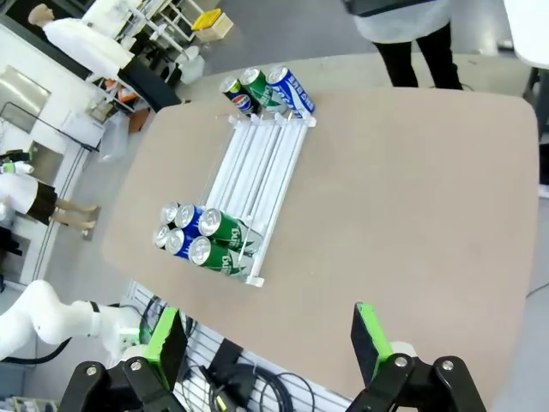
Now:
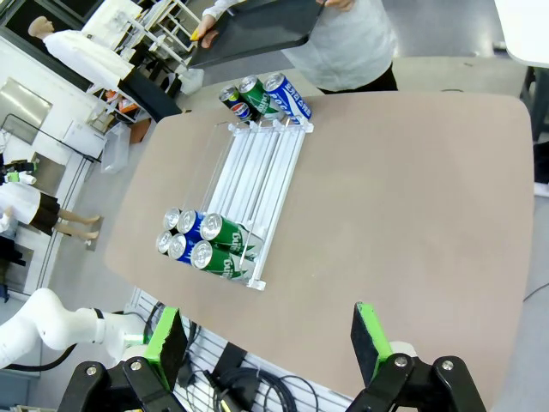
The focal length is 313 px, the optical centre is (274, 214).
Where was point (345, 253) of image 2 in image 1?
[346, 252]
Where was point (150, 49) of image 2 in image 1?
[151, 38]
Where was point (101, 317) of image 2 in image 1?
[97, 310]
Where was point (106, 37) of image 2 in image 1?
[107, 25]
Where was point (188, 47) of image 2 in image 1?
[189, 37]
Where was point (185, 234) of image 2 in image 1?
[183, 229]
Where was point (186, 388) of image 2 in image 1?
[182, 383]
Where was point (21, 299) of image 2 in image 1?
[18, 288]
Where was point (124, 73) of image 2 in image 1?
[124, 62]
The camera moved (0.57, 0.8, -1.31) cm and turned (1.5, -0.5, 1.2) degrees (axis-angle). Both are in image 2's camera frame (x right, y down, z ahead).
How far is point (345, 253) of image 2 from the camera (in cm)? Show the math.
In image 1: (346, 252)
Lens distortion: small
Without the rotation = (346, 252) rotated by (-1.5, 0.5, -1.2) degrees = (350, 259)
Disparity in y = 259 − 253 = 6 px, too small to triangulate
Depth ≈ 54.6 cm
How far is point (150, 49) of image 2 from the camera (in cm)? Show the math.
In image 1: (151, 38)
Lens distortion: too large to triangulate
Depth ≈ 273.6 cm
